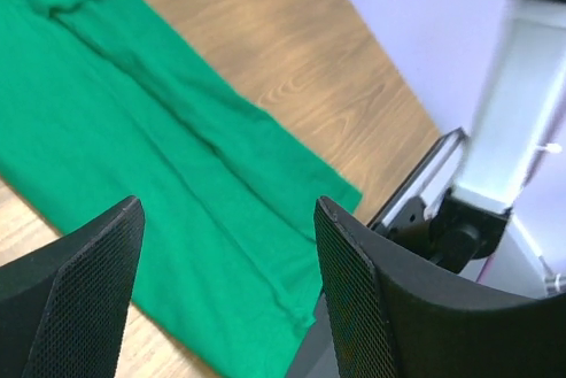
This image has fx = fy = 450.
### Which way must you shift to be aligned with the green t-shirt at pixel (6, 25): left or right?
Left.

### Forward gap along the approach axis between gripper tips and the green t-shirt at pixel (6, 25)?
23.9 centimetres.

